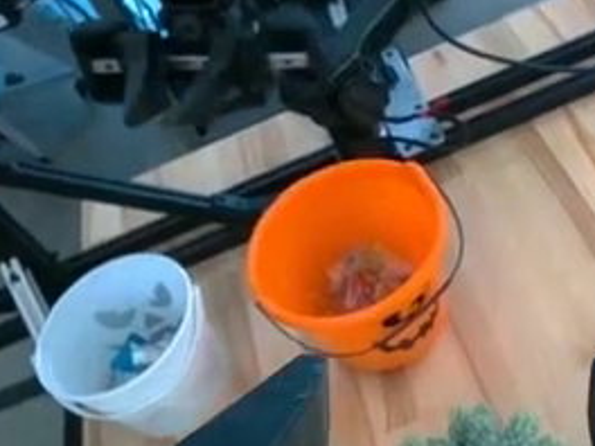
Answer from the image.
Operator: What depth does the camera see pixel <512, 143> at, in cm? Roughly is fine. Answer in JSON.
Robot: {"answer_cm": 77}
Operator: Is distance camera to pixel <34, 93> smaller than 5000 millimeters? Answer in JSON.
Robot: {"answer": true}
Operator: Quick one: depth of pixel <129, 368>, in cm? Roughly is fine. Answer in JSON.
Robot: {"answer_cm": 71}
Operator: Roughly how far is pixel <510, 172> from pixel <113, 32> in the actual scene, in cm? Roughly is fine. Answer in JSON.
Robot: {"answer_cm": 40}
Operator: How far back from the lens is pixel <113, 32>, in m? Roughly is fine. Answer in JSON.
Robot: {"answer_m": 0.57}
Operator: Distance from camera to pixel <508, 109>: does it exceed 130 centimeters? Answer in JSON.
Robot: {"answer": false}
